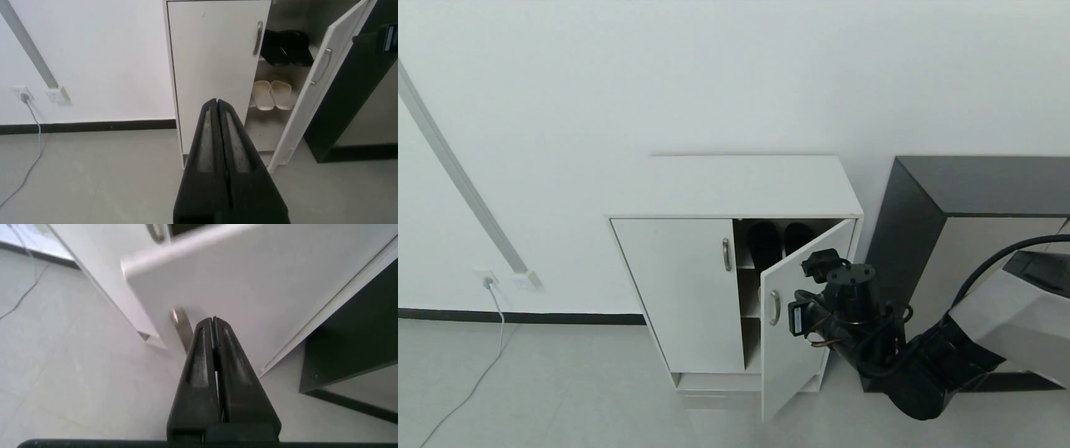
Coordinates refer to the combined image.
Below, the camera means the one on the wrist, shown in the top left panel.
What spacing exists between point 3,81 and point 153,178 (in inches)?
34.40

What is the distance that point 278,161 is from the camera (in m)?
1.067

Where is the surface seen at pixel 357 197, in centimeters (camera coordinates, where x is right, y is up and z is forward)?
(79.8, -43.0, 107.1)

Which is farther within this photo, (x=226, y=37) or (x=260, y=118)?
(x=260, y=118)

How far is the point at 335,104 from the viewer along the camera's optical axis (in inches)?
40.18

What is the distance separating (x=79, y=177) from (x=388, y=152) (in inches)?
66.19

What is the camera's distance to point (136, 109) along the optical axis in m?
1.235

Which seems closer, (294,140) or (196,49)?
(196,49)

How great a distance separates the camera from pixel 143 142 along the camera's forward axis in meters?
1.278

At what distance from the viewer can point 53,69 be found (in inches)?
40.44

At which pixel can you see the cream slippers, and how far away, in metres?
(273, 94), 0.980 metres

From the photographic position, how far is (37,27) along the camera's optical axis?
0.894 m

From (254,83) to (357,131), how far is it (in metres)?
0.534

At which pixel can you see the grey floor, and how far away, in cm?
(108,171), 115.7 cm

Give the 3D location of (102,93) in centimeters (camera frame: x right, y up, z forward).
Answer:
(-50.8, 9.7, 114.3)

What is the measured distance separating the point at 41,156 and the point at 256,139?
47.07 inches

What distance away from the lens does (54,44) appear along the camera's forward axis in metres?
0.945

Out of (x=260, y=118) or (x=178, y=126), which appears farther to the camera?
(x=260, y=118)

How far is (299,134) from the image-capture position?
3.088 ft
